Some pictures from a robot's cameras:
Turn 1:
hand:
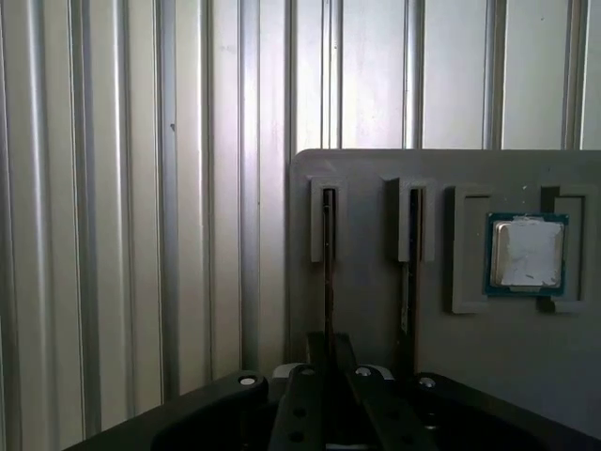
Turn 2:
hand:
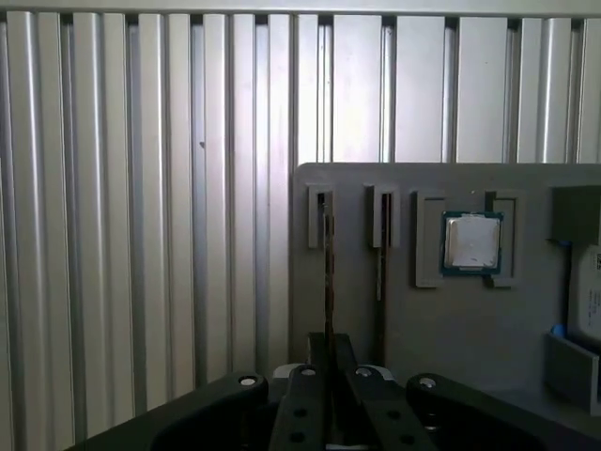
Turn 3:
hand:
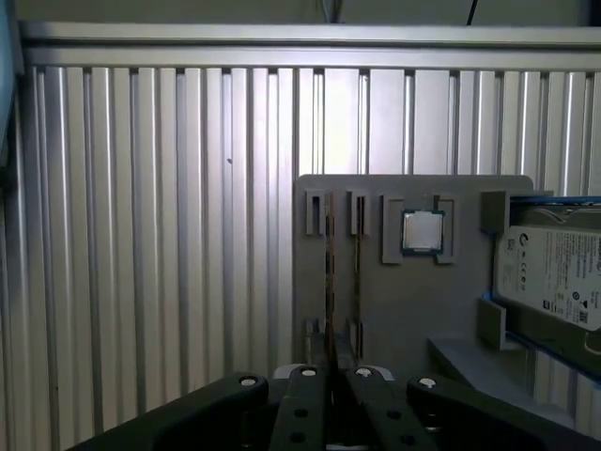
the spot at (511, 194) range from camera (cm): 28.1
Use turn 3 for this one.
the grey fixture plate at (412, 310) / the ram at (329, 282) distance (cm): 7.8
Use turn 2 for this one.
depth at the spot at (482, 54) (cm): 22.9
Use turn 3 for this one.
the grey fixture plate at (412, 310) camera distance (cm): 32.3
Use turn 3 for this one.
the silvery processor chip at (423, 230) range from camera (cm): 30.7
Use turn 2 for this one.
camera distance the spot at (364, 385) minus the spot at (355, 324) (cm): -12.3
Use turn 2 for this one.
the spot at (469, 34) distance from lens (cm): 22.8
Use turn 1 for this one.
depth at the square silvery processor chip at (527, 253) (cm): 16.3
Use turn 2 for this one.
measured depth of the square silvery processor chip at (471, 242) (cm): 21.7
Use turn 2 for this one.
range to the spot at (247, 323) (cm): 23.8
